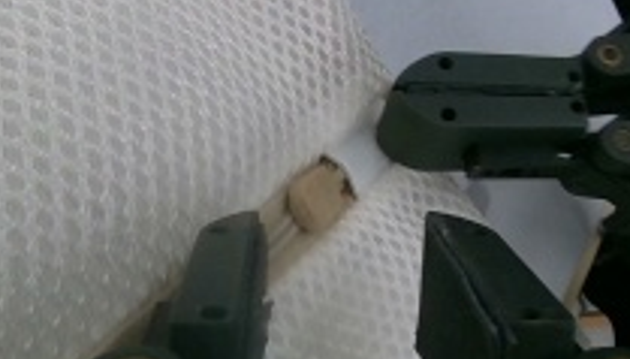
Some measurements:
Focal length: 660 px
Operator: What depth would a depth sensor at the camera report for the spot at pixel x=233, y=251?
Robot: About 89 mm.
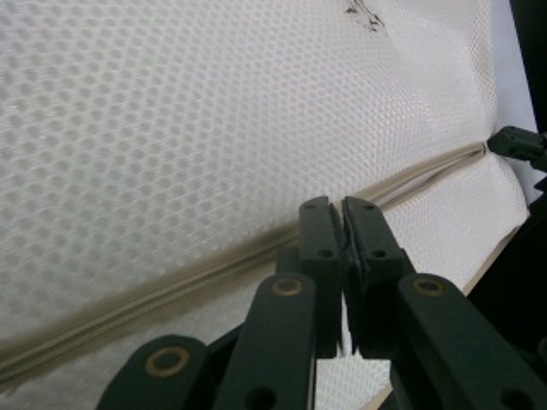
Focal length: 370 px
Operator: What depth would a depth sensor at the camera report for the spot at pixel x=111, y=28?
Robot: About 118 mm.
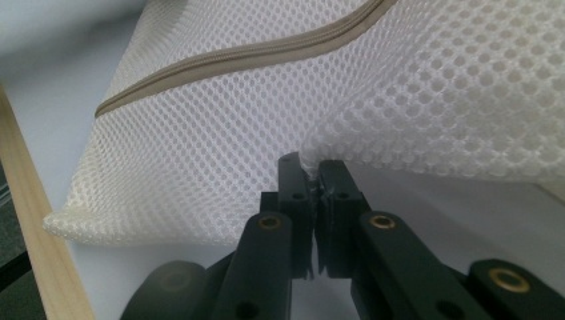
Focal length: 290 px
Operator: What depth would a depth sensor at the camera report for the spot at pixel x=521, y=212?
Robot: About 118 mm.
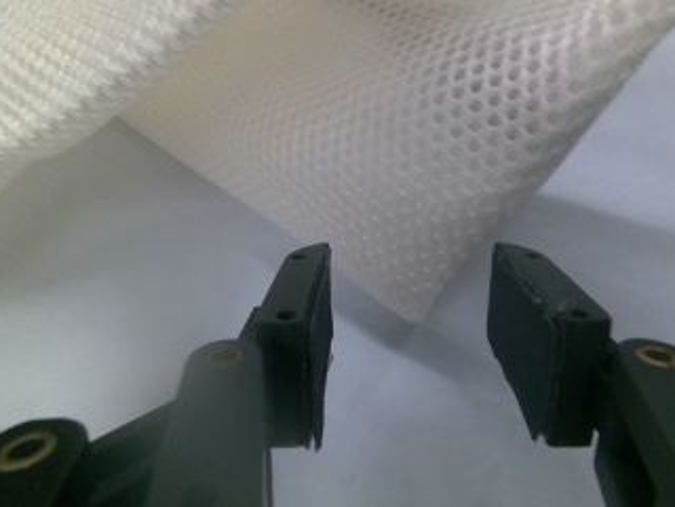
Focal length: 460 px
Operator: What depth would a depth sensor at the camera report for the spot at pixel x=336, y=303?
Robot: About 144 mm.
